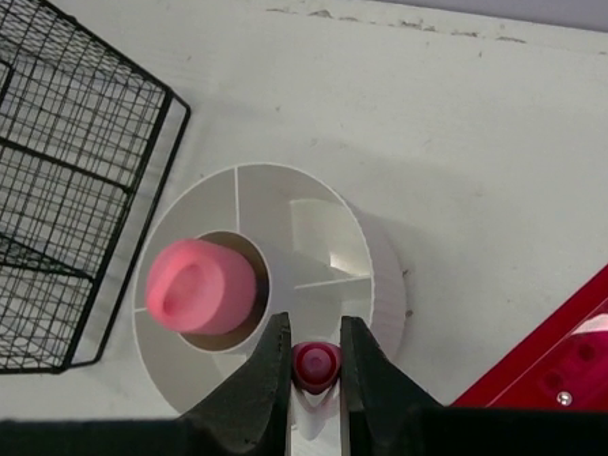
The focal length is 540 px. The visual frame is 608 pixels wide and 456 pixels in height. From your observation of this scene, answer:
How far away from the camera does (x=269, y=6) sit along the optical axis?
1.440 ft

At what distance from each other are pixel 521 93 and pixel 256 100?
7.73 inches

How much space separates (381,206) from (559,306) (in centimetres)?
12.8

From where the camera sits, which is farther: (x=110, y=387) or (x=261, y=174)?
(x=110, y=387)

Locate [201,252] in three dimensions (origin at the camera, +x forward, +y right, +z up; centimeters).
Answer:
(22.9, -4.3, -1.1)

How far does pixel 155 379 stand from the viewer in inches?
11.83

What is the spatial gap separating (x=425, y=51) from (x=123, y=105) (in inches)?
10.54

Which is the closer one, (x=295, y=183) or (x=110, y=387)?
(x=295, y=183)

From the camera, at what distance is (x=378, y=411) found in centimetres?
8.0

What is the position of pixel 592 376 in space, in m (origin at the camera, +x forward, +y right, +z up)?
(0.283, 0.158, -0.081)

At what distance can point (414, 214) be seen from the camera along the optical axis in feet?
1.157

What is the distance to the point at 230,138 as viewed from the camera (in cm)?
42.8

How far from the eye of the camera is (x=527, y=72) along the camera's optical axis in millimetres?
341

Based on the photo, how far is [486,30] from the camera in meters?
0.358

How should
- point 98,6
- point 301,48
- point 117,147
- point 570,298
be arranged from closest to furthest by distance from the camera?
point 570,298 → point 301,48 → point 117,147 → point 98,6

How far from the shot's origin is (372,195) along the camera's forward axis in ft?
1.207

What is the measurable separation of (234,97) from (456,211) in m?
0.202

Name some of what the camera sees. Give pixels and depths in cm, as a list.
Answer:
- white pen (316, 369): 11.9 cm
